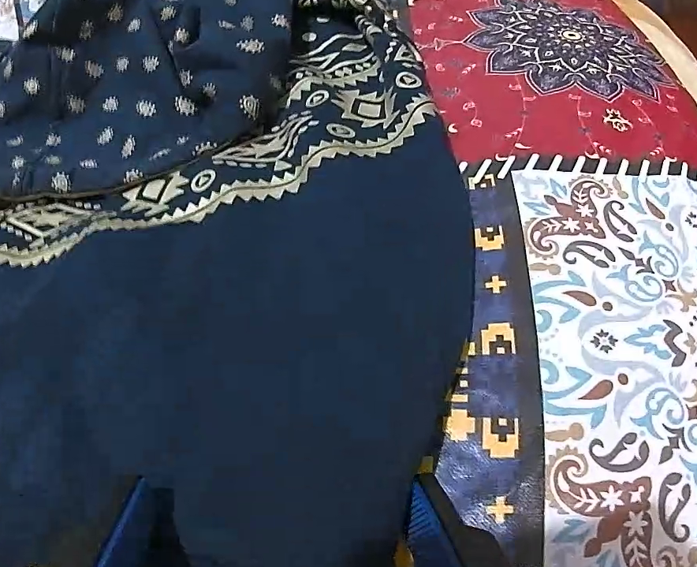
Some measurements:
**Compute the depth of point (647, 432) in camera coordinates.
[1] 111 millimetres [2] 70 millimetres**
1

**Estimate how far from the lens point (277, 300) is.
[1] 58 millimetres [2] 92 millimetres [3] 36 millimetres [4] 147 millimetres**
4

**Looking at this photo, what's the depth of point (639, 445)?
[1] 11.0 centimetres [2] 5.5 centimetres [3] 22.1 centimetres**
1

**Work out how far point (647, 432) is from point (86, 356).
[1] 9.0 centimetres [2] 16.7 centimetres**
2

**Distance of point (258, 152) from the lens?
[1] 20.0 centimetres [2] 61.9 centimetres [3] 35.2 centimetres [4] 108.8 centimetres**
1

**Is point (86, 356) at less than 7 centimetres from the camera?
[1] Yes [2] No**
2

